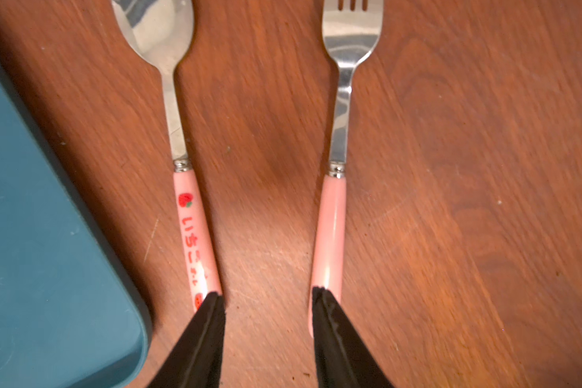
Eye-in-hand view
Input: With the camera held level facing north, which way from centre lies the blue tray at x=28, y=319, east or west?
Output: west
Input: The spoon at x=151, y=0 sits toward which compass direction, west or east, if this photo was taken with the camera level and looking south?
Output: east
